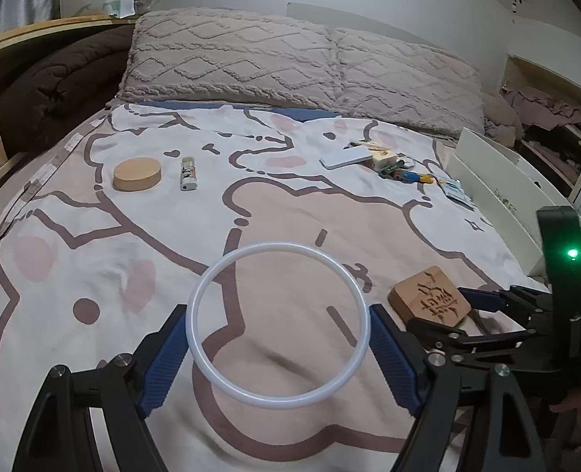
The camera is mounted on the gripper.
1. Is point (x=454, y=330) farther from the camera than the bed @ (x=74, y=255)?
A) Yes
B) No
B
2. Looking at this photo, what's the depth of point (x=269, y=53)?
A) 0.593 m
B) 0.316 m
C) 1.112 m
A
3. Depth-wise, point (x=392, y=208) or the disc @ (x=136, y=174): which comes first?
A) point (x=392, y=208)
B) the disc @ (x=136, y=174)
B
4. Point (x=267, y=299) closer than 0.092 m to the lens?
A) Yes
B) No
B
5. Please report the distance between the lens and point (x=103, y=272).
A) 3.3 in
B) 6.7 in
B
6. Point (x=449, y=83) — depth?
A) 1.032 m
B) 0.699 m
B
